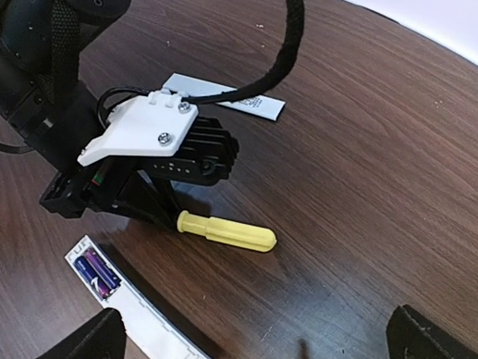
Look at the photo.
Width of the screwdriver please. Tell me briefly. Close to 1.9 cm.
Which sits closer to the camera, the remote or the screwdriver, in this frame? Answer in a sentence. The remote is closest.
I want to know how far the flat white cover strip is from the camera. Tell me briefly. About 33.8 cm from the camera.
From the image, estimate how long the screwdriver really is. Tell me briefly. Probably 8.3 cm.
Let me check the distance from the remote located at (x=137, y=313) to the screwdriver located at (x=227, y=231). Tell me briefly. Roughly 9.6 cm in a straight line.
